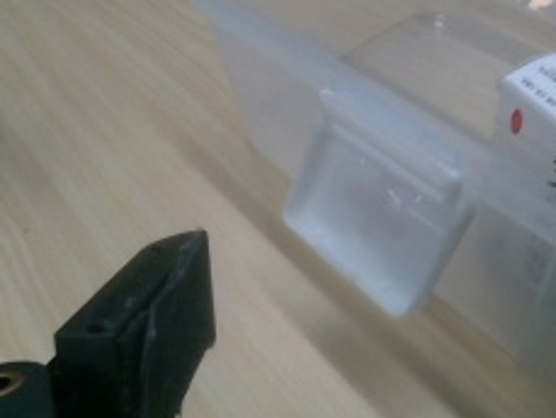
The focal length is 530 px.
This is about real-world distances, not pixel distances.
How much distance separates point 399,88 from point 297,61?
5.81 inches

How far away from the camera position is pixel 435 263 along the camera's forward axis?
165mm

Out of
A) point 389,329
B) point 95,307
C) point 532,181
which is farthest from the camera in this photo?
point 389,329

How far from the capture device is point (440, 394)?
0.205 m

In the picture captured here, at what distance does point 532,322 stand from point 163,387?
147 millimetres

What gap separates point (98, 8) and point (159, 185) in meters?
0.223

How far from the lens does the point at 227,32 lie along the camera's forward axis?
9.85 inches

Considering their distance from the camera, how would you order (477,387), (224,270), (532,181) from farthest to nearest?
(224,270)
(477,387)
(532,181)

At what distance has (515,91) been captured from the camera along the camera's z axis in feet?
0.562

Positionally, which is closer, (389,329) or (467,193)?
(467,193)

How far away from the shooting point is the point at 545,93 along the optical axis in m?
0.165

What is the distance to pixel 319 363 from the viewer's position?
0.739ft

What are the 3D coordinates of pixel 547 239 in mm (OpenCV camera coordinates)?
(74, 8, 137)

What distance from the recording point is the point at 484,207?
0.535 feet

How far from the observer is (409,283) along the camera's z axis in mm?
172

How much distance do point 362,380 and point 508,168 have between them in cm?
11.4

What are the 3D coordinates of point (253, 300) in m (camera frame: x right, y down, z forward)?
(-0.011, 0.043, 0.252)

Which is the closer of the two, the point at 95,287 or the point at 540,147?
the point at 540,147

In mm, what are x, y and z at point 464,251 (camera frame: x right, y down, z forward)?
(69, 16, 188)

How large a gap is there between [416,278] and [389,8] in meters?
0.261

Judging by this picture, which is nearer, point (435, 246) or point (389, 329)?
point (435, 246)

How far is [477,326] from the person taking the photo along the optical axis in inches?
8.52

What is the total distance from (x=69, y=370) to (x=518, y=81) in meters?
0.162
